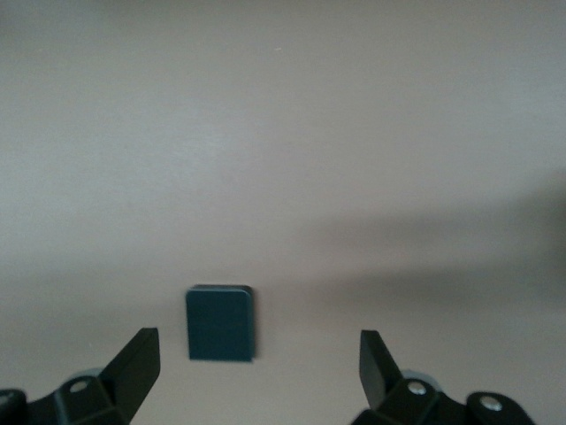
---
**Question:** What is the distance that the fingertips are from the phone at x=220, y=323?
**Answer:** Looks like 22.1 cm.

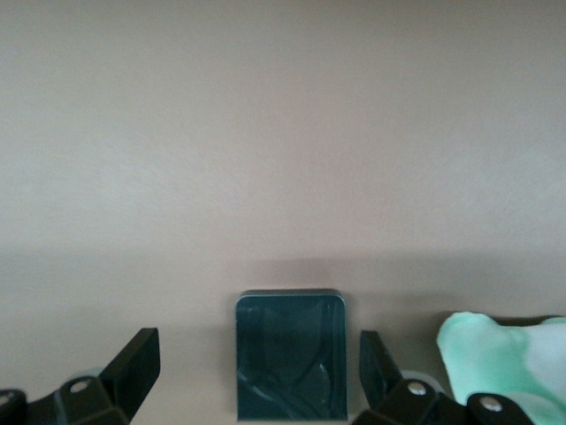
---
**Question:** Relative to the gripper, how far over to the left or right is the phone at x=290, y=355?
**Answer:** Best guess: 1.5 cm right.

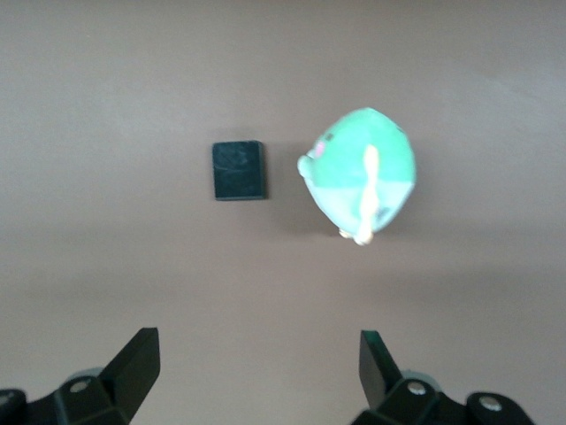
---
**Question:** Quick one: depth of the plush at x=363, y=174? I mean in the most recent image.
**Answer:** The depth is 32.3 cm.

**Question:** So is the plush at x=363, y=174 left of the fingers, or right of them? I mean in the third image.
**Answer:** Right, that's it.

